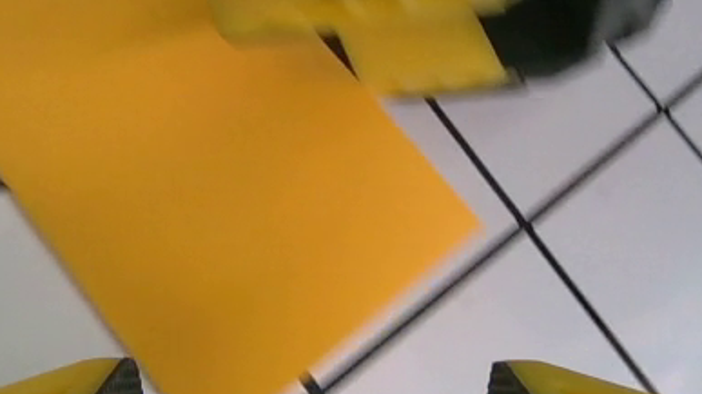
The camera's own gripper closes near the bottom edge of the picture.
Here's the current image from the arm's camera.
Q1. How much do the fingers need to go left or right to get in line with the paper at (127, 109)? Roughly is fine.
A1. left 5 cm

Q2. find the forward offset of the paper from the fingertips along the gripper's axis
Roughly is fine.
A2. about 12 cm

